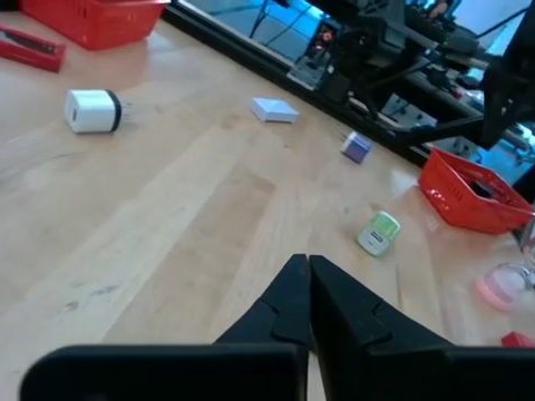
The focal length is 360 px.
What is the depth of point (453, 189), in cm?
47.7
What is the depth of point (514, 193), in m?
0.532
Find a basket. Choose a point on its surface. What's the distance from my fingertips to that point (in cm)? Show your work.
Where the fingertips would meet: at (306, 268), depth ≈ 11.0 cm
Basket: at (496, 215), depth ≈ 47.4 cm
Ahead = object depth - fingertip depth = 47.4 - 11.0 = 36.4 cm
Right of the fingertips ≈ 28.6 cm
Down from the fingertips ≈ -0.5 cm
Distance = sqrt(ahead^2 + right^2 + down^2) = sqrt(36.4^2 + 28.6^2 + (-0.5)^2) = 46.3 cm
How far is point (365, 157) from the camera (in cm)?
52.9
